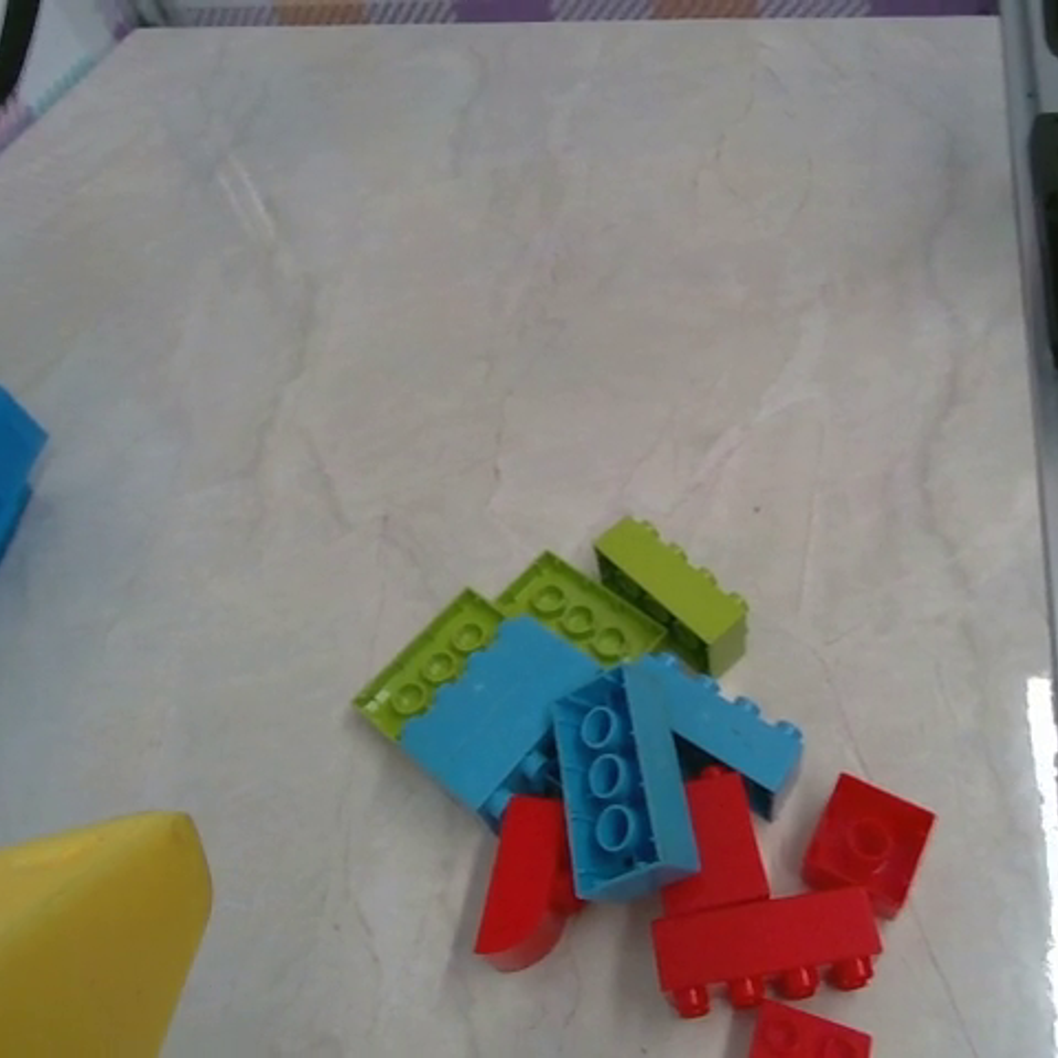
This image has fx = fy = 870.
To get the red lego seen at [871, 832] over to the blue brick seen at [622, 776], would it have to go right or left in the image? Left
Does the blue brick seen at [622, 776] have a width smaller than 7 cm? Yes
Measured from the camera's view, what's the offset of the light blue lego seen at [719, 728] from the red lego seen at [871, 832] in left/right, up/down and forward/back? Give it in cm. Roughly is fine. Left: 5 cm, then up: 3 cm, then forward: 1 cm
